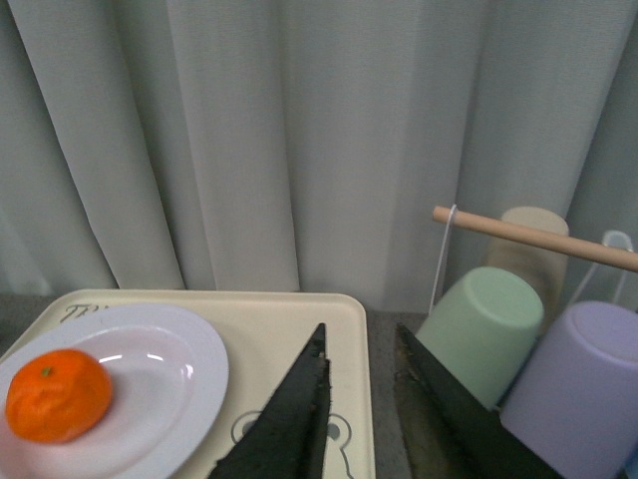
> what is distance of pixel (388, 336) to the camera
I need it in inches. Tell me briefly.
The range from the camera to pixel (388, 336) is 17.7 in.
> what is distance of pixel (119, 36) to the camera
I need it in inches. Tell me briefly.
The range from the camera to pixel (119, 36) is 13.8 in.
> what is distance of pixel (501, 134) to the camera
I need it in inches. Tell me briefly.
The range from the camera to pixel (501, 134) is 15.4 in.
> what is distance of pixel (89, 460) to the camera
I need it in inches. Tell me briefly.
The range from the camera to pixel (89, 460) is 12.9 in.
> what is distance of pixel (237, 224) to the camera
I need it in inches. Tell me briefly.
The range from the camera to pixel (237, 224) is 16.7 in.
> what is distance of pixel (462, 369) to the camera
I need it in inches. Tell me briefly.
The range from the camera to pixel (462, 369) is 10.6 in.
